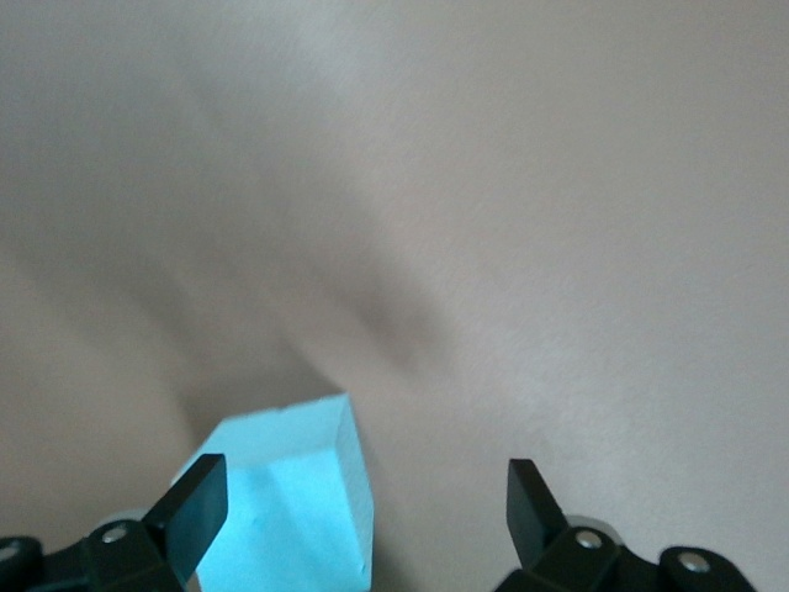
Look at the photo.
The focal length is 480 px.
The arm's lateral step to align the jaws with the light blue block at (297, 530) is 1.0 inches to the left.
